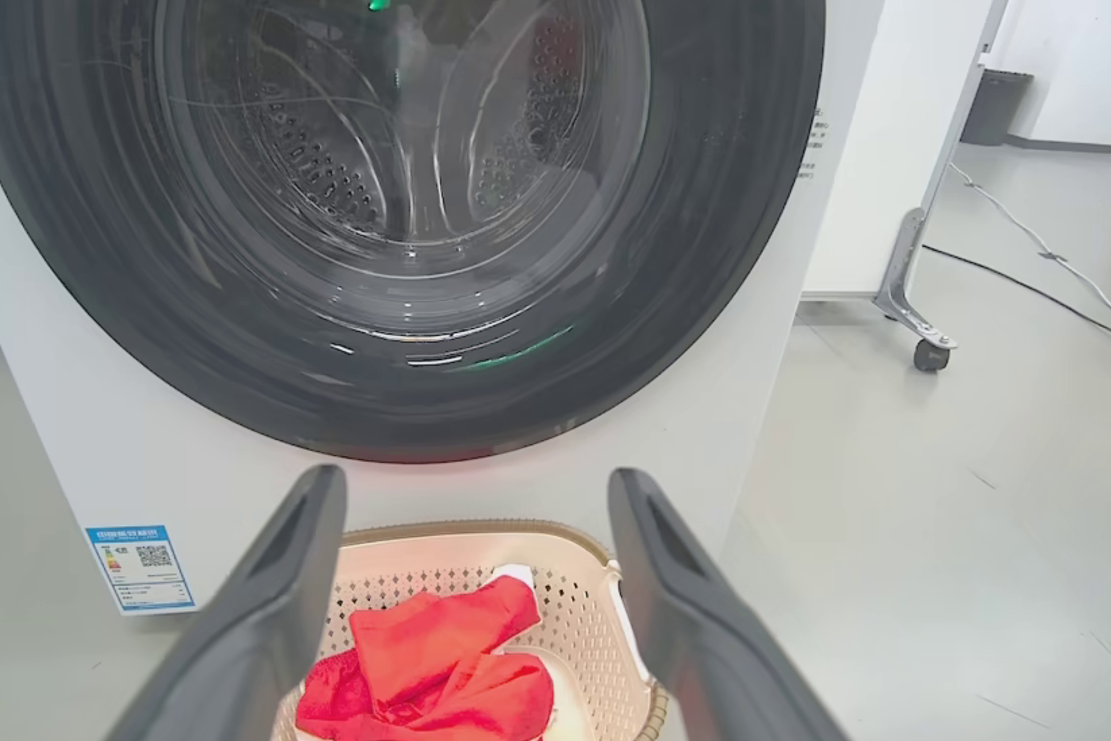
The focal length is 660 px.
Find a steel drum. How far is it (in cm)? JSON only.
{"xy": [300, 159], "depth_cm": 44.3}
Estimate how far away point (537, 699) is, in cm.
47.6
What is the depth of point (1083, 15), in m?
2.532
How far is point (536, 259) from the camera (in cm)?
48.3
